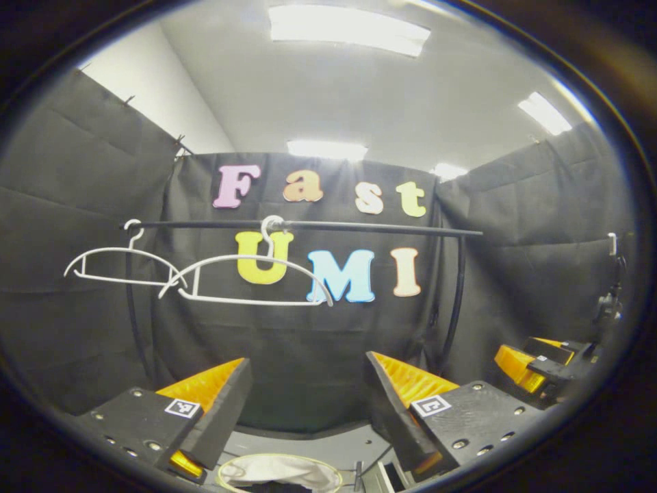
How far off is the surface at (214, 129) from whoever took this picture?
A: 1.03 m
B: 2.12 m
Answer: B: 2.12 m
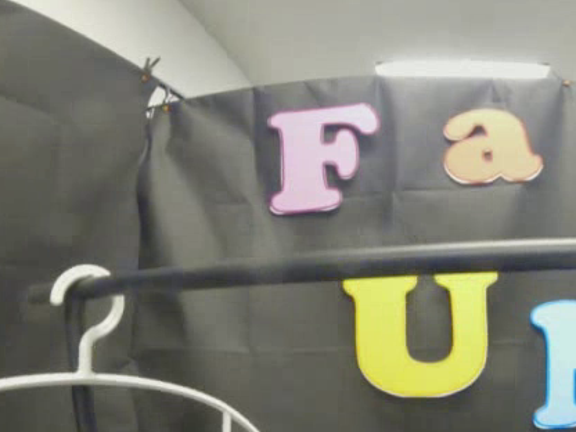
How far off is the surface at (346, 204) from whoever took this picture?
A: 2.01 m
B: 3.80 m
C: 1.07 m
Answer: C: 1.07 m
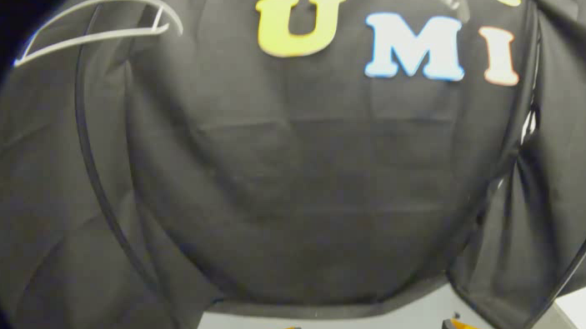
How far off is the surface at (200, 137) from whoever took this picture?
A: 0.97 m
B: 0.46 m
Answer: A: 0.97 m
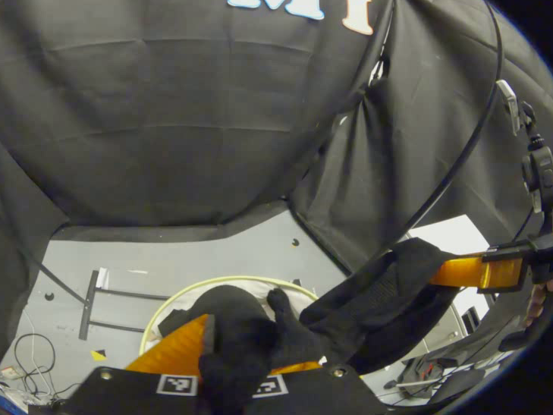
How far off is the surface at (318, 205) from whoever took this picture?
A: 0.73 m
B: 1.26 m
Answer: B: 1.26 m
